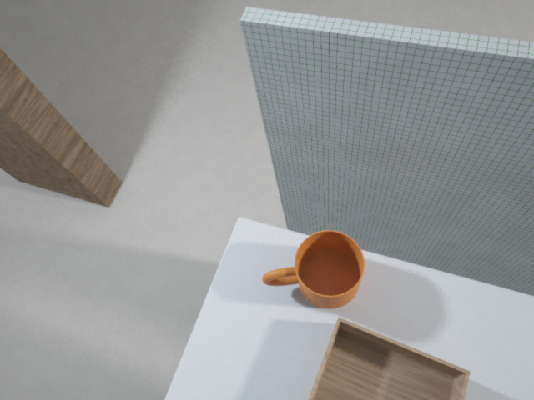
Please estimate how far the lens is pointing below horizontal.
~62°.
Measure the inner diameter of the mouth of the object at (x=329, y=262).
~0.070 m.
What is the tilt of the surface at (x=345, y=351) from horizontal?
~0°.
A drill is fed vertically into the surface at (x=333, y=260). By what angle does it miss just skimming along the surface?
~90°.
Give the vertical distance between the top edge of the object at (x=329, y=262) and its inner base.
~0.053 m.
